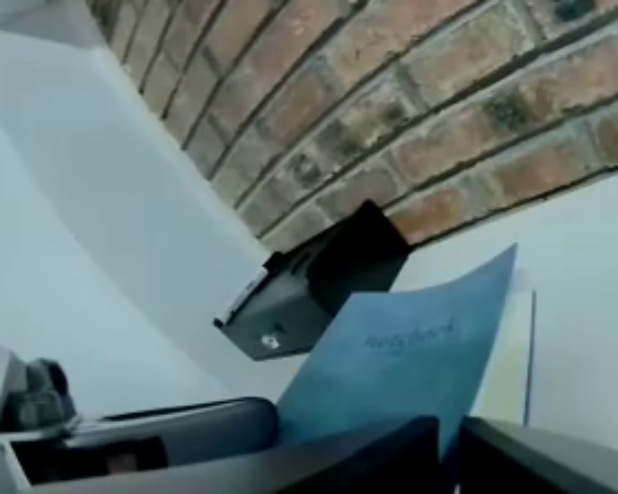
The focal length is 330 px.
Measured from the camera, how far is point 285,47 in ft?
1.089

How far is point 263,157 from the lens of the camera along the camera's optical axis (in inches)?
17.42

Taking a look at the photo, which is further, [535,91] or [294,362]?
[294,362]

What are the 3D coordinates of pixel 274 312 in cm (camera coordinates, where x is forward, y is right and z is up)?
(35.2, -3.6, -6.5)

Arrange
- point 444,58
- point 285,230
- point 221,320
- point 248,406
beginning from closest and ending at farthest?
point 248,406, point 444,58, point 221,320, point 285,230

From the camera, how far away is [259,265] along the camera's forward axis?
0.560 meters

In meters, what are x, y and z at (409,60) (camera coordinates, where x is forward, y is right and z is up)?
(0.263, 0.076, 0.164)

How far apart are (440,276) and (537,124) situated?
0.163m

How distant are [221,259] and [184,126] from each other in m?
0.199

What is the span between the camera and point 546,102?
208mm

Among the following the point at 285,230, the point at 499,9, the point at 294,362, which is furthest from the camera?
the point at 285,230

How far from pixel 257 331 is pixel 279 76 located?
284 mm

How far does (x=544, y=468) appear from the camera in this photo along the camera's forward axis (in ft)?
0.180

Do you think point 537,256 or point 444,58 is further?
point 444,58

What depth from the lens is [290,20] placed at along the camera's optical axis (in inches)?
12.27

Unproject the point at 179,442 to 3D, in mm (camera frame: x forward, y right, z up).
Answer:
(146, -64, -84)

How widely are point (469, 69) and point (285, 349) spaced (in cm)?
34.7

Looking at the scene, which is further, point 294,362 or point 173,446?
point 294,362

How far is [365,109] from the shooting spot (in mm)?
318

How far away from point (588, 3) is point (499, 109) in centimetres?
11.1

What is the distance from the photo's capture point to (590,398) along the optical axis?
0.100 meters

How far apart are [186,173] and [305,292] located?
13.39 inches

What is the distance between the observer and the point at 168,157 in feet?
1.752
